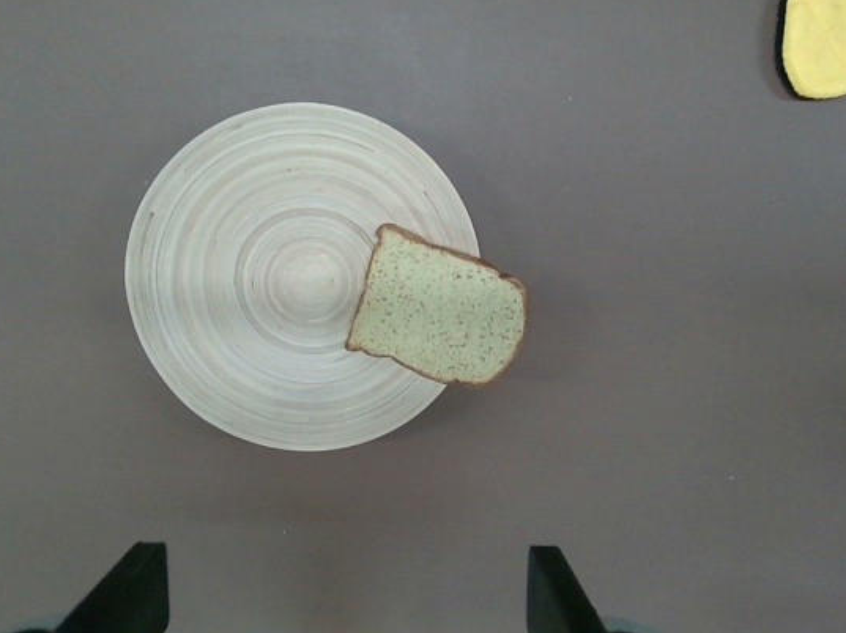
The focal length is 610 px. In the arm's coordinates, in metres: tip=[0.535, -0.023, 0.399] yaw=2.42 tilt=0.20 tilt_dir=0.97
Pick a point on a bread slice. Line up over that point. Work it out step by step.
Bread slice: pixel (438, 310)
Going straight down, the gripper lands at: (365, 276)
Error right in the picture ≈ 0.061 m
Error up in the picture ≈ -0.026 m
Picture right, in the arm's axes = (cos(yaw), sin(yaw)) = (cos(2.42), sin(2.42)) = (-0.751, 0.661)
Picture up, in the arm's axes = (-sin(yaw), cos(yaw)) = (-0.661, -0.751)
Move = error right × picture right + error up × picture up = 0.061 × (-0.751, 0.661) + (-0.026) × (-0.661, -0.751) = (-0.029, 0.060) m
Target = tip + move = (0.535, -0.023) + (-0.029, 0.060) = (0.506, 0.037) m
Length of the move = √((-0.029)² + 0.060²) = 0.067 m
Lined up to begin with (within 0.02 m)? 0.067 ≥ 0.02, so no
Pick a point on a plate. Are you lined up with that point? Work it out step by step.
Plate: pixel (252, 236)
Going straight down, the gripper lands at: (365, 276)
Error right in the picture ≈ -0.097 m
Error up in the picture ≈ 0.035 m
Picture right, in the arm's axes = (cos(yaw), sin(yaw)) = (cos(2.42), sin(2.42)) = (-0.751, 0.661)
Picture up, in the arm's axes = (-sin(yaw), cos(yaw)) = (-0.661, -0.751)
Move = error right × picture right + error up × picture up = -0.097 × (-0.751, 0.661) + 0.035 × (-0.661, -0.751) = (0.050, -0.090) m
Target = tip + move = (0.535, -0.023) + (0.050, -0.090) = (0.585, -0.113) m
Length of the move = √(0.050² + (-0.090)²) = 0.103 m
Lined up (within 0.02 m)? 0.103 ≥ 0.02, so no
